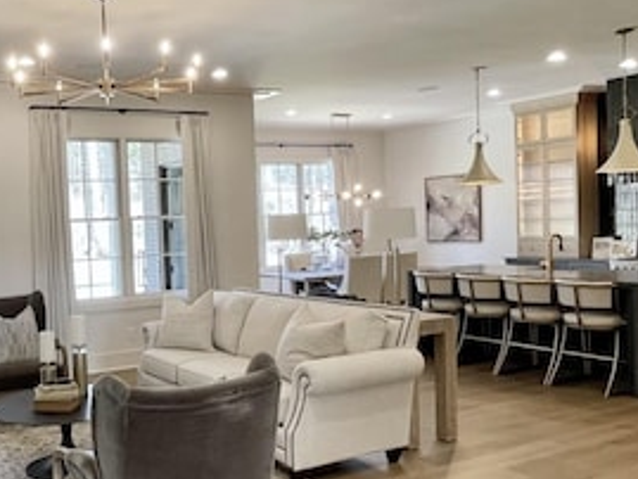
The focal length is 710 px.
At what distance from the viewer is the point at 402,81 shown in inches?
328

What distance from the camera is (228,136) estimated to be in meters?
7.99

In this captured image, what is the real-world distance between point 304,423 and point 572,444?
1.93m

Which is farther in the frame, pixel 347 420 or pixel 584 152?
pixel 584 152

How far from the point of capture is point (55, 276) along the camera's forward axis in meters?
6.61

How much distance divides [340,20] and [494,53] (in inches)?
87.8

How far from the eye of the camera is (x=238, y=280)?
318 inches

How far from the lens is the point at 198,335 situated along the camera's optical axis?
5.71 m

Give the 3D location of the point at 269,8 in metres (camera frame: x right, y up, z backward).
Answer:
(-0.37, 1.57, -4.92)

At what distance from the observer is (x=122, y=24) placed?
494 cm

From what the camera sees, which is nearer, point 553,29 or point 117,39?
point 117,39

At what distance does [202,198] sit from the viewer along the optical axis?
7.68 metres

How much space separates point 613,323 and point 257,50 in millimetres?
3636

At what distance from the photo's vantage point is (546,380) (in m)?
6.71

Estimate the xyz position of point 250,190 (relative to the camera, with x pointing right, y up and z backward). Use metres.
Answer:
(-0.83, 0.55, -8.15)

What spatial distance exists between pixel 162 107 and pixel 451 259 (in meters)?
6.15

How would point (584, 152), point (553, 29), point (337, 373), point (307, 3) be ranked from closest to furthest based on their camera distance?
point (337, 373)
point (307, 3)
point (553, 29)
point (584, 152)

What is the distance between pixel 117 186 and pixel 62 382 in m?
3.53

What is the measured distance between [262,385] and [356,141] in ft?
34.0

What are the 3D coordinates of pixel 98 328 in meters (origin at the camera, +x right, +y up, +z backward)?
(-2.31, -0.93, -7.12)

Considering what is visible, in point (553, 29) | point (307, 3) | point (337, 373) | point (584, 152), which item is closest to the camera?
point (337, 373)

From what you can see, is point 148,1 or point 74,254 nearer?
point 148,1

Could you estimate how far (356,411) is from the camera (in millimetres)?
4316
